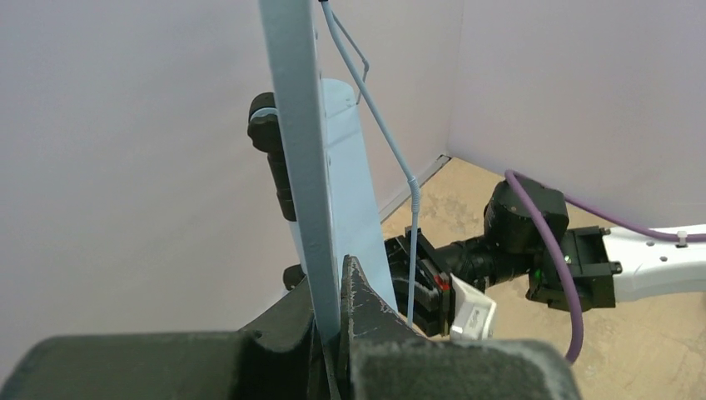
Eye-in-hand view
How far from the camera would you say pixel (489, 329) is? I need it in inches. 12.0in
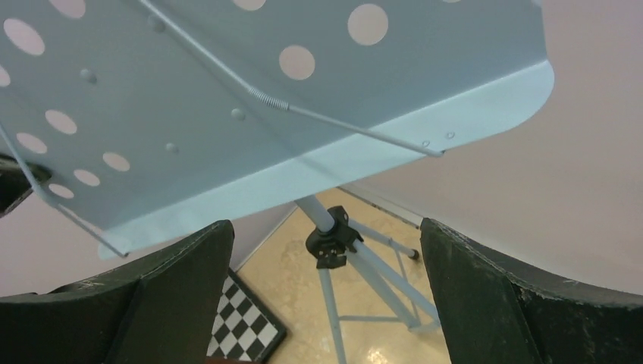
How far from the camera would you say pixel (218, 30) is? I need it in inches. 6.7in
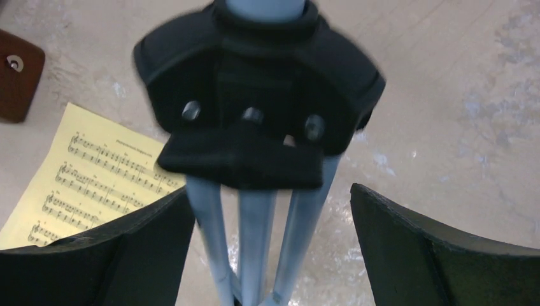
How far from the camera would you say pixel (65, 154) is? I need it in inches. 14.0in
